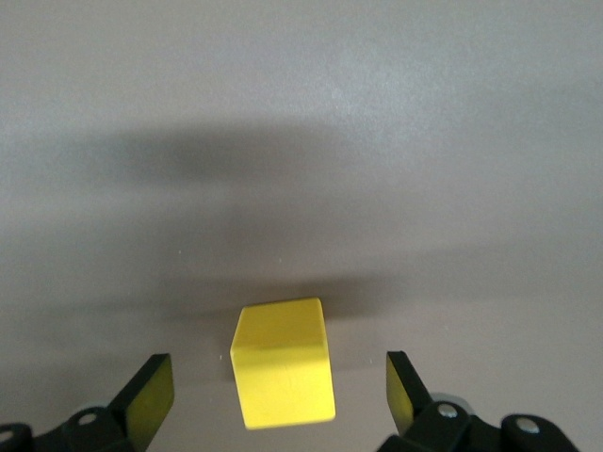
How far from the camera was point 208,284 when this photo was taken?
0.731 feet

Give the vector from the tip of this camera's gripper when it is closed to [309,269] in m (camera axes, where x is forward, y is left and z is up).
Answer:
(0.057, -0.014, 0.034)

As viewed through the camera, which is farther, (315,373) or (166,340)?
(166,340)

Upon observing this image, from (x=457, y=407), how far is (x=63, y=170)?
22.3cm

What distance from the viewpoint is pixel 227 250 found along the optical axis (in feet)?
0.71

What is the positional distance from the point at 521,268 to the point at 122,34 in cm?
26.3

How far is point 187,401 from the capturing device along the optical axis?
24.3 cm

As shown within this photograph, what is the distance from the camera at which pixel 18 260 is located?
217mm

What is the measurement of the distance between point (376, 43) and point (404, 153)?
59mm

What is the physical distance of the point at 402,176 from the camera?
20.8 cm

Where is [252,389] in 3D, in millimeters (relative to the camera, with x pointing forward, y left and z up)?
(186, 27, -83)

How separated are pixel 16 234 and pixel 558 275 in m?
0.33

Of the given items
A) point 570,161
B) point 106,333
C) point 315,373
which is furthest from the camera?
point 106,333

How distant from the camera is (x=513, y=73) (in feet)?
0.64

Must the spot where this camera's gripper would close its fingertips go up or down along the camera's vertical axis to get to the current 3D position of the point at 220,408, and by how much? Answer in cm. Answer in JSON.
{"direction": "down", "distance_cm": 6.2}

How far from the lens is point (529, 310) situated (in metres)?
0.23

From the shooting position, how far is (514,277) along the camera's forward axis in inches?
8.81

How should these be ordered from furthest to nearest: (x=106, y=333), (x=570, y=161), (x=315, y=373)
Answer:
(x=106, y=333)
(x=570, y=161)
(x=315, y=373)

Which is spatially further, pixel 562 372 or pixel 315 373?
pixel 562 372

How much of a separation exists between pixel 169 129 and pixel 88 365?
0.16 m

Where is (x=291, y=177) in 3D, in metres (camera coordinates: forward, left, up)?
(0.207, 0.007, 0.028)

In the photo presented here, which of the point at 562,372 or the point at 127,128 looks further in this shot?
the point at 562,372

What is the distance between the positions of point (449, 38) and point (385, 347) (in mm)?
185

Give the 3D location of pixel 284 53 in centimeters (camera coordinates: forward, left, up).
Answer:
(19.1, 1.0, 9.2)

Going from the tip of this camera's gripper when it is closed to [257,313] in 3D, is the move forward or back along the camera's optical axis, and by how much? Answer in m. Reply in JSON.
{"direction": "forward", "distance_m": 0.054}

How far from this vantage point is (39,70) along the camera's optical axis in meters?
0.19

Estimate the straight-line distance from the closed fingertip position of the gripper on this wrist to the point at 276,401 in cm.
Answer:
3.9
